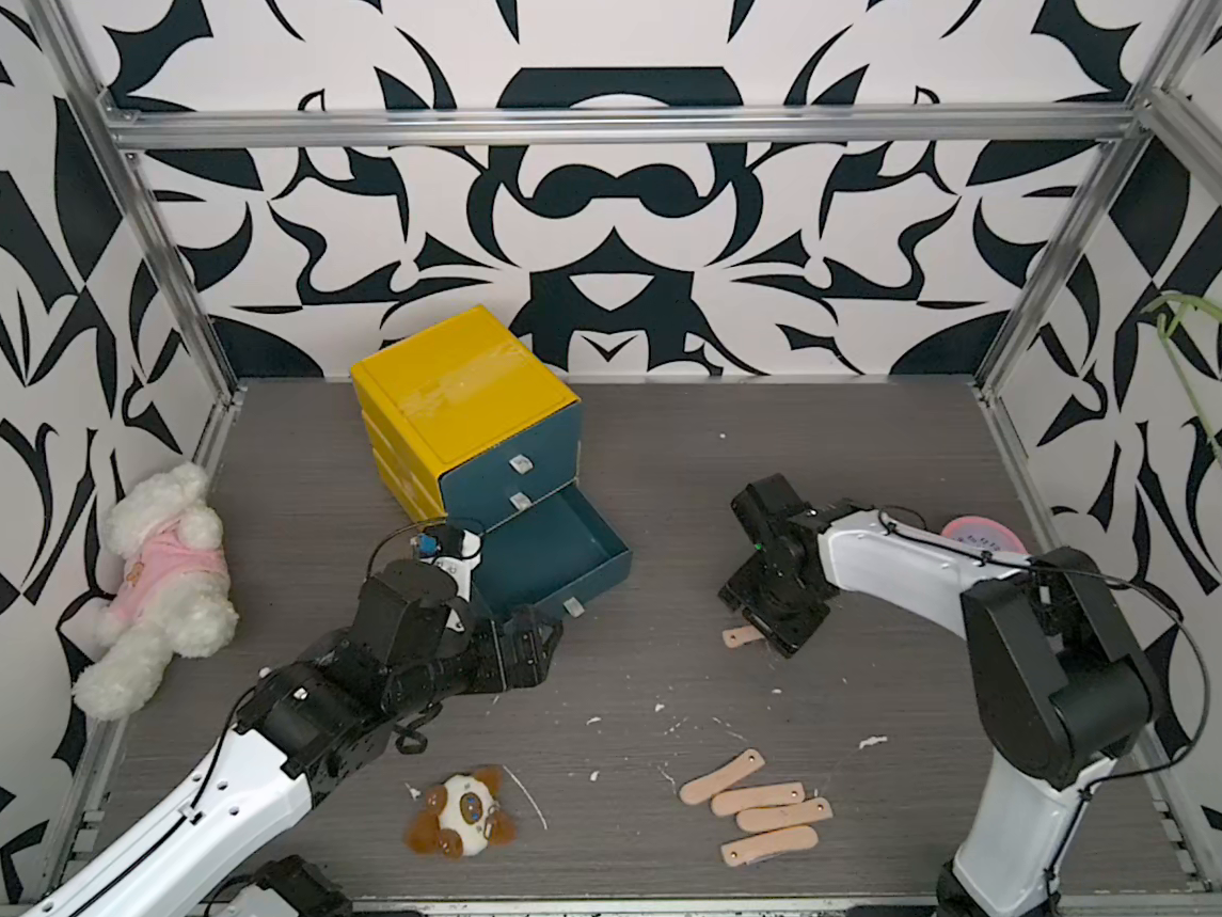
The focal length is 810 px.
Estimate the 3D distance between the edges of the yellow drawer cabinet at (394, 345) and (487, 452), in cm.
19.2
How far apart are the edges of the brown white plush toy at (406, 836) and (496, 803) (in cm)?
10.0
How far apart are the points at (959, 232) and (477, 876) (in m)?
0.981
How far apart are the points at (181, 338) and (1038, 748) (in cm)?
113.0
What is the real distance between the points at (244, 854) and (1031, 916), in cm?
59.9
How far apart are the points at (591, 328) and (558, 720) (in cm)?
57.5
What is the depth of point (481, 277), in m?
1.126
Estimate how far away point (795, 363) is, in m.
1.249
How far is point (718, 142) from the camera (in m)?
0.984
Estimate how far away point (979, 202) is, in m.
1.050
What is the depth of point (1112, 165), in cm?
96.9
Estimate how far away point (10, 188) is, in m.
0.807
